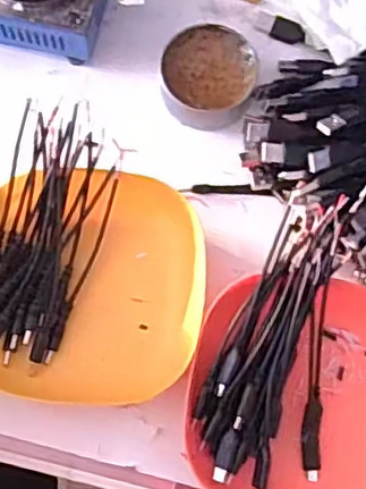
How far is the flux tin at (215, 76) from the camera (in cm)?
45.5
